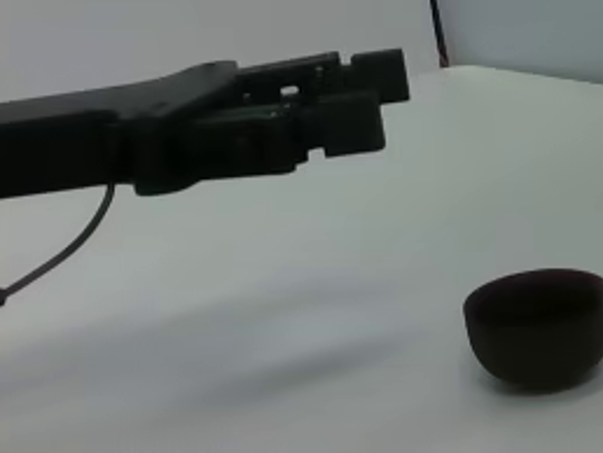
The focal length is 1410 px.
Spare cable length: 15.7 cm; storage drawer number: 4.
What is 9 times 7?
9 times 7 is 63.
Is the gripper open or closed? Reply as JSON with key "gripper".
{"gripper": "closed"}
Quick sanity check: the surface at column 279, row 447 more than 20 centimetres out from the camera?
yes
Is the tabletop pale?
Yes, it's pale.
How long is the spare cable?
The spare cable is 15.7 cm long.
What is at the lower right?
A dark, rounded bowl or cup
